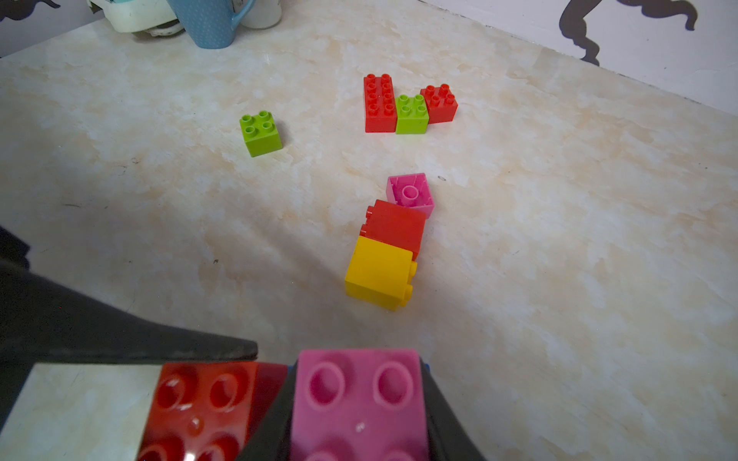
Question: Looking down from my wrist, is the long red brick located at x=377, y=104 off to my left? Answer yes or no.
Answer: no

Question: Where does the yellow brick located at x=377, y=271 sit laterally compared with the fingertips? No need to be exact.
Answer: right: 1cm

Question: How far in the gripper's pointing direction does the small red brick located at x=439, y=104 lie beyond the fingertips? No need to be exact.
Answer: 23cm

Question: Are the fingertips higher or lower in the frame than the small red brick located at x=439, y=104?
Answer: lower

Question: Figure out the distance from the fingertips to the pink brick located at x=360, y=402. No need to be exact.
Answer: 3cm

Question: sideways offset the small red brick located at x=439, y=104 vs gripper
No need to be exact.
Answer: right: 8cm

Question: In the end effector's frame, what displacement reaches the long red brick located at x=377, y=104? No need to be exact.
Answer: right: 2cm, up: 7cm, forward: 23cm

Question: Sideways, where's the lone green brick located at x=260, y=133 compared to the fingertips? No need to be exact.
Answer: left: 10cm

